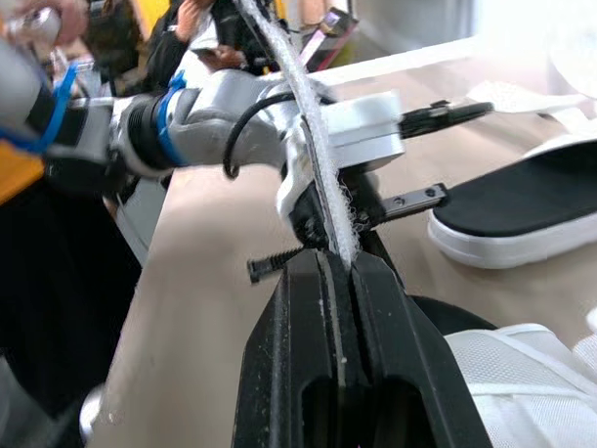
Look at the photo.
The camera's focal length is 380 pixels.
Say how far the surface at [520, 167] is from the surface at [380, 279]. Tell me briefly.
Looks like 265 mm.
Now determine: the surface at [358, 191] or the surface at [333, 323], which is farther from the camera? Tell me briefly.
The farther one is the surface at [358, 191].
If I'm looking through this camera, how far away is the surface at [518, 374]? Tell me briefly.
About 141 mm.
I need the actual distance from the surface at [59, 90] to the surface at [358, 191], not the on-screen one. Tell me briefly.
My estimate is 244 mm.
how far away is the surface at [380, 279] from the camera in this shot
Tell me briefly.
It's about 73 mm away.
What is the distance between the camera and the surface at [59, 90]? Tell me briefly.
Looks like 287 mm.
